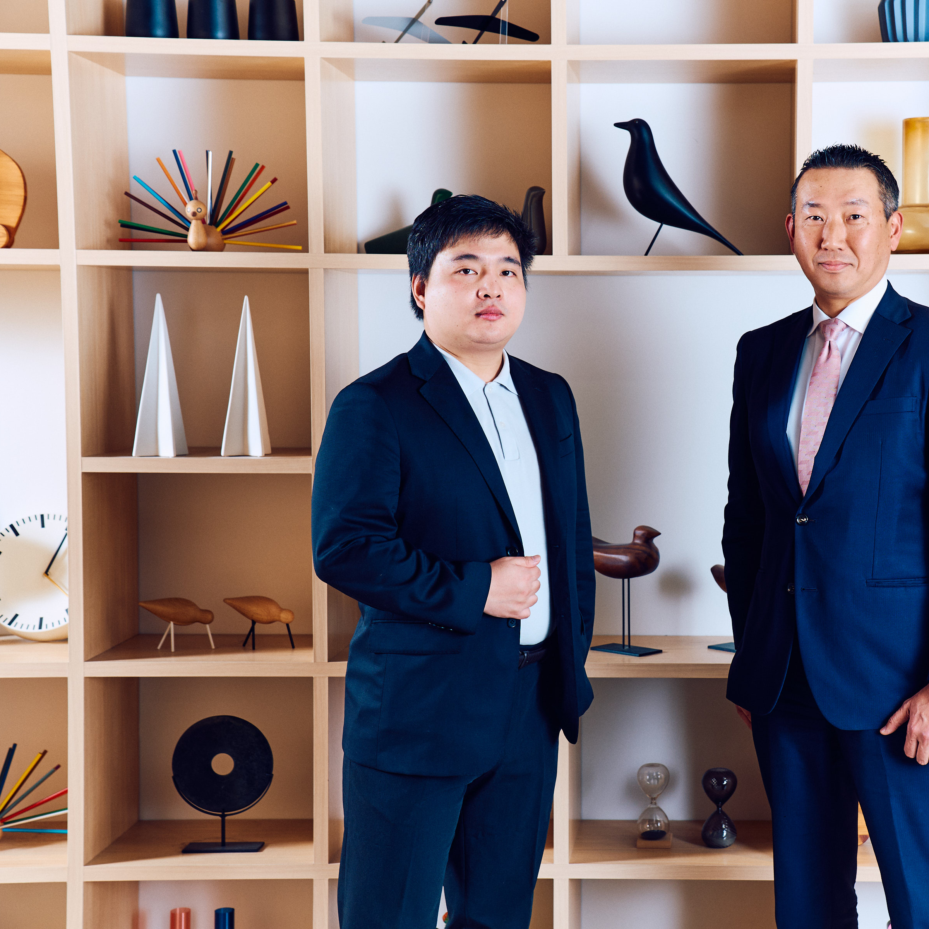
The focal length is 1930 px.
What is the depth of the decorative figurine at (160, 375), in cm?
386.3
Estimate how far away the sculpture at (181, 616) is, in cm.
406.1
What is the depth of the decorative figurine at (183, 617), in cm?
406.1
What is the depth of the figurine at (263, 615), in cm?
407.0
